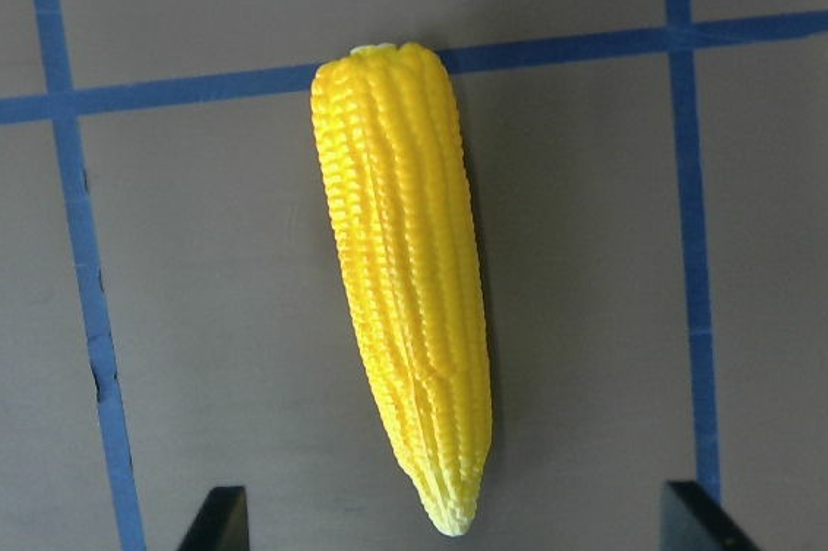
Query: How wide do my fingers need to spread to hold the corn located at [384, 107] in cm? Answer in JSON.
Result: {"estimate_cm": 4.6}
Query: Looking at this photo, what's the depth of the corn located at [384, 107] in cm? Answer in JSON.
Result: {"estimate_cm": 21.8}
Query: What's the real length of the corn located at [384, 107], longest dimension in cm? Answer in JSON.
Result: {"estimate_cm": 18.0}
